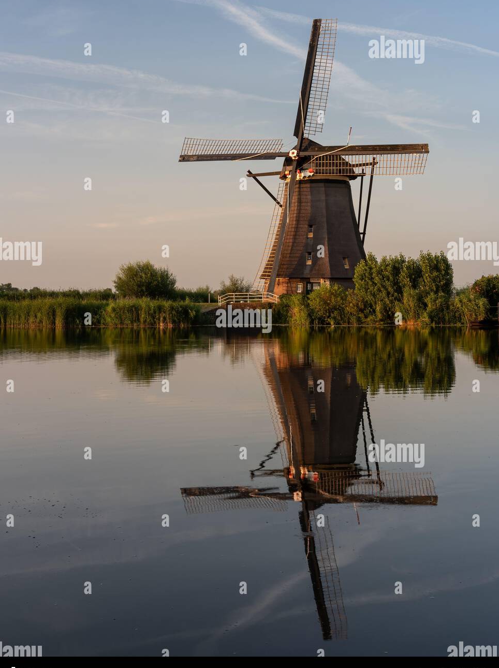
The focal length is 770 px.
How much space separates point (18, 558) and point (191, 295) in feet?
195

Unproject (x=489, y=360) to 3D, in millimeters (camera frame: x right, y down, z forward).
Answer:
(7348, 801, 23612)

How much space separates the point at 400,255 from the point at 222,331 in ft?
39.0

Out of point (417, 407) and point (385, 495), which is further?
point (417, 407)

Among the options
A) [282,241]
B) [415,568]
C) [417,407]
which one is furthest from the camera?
[282,241]

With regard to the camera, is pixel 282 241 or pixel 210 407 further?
pixel 282 241

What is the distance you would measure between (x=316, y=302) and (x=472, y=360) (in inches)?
938

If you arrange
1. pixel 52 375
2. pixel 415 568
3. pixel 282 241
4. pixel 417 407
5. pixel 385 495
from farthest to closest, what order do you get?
1. pixel 282 241
2. pixel 52 375
3. pixel 417 407
4. pixel 385 495
5. pixel 415 568

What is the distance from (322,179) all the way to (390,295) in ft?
26.8

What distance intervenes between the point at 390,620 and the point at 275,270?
141 ft

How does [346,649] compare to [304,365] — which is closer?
[346,649]

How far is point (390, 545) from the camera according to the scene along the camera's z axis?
601 centimetres

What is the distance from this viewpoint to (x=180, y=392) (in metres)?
16.0

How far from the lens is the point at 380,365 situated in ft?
70.4

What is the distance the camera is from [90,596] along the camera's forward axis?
507cm

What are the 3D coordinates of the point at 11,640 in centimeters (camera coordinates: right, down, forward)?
(-140, 180, 448)

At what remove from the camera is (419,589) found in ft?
16.8

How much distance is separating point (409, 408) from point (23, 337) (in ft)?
98.6

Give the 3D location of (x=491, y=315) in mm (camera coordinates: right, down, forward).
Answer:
(15058, -1175, 48011)

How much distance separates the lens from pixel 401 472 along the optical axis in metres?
8.52

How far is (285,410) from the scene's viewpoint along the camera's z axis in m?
13.2

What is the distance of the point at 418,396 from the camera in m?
15.1

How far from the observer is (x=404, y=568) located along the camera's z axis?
550 cm
